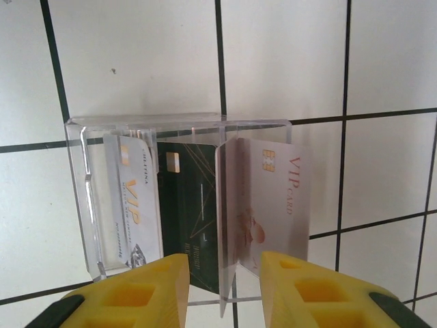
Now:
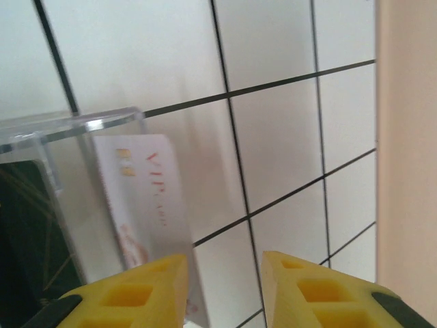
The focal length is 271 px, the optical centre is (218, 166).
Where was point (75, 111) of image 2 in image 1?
[224, 114]
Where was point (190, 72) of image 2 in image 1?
[315, 94]
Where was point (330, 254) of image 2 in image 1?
[416, 297]
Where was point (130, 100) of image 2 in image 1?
[264, 111]
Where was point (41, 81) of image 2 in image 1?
[207, 88]
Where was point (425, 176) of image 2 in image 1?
out of view
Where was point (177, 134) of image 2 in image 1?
[293, 144]
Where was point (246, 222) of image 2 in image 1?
[335, 236]
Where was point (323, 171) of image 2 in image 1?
[425, 208]
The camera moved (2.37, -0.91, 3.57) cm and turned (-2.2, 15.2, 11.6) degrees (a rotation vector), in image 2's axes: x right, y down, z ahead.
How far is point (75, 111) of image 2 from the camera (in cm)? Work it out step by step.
In image 1: (224, 114)
Lens distortion: small
Without the rotation = (224, 114) rotated by (2.2, -15.2, -11.6) degrees = (139, 108)
Shift in x = 139 − 75 = 64 px
Pixels from centre = 139 − 218 = -79 px
Depth = (focal length × move right − pixels from centre × move ahead) / shift = (271 × 2.37 − (-79) × 3.57) / 64 = (642.27 − (-282.03)) / 64 = 924.3 / 64 = 14.4 cm
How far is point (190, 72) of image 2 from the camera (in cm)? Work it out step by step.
In image 1: (315, 94)
Lens distortion: small
Without the rotation = (315, 94) rotated by (2.2, -15.2, -11.6) degrees = (224, 76)
Shift in x = 224 − 190 = 34 px
Pixels from centre = 224 − 218 = 6 px
Depth = (focal length × move right − pixels from centre × move ahead) / shift = (271 × 2.37 − 6 × 3.57) / 34 = (642.27 − 21.42) / 34 = 620.85 / 34 = 18.3 cm
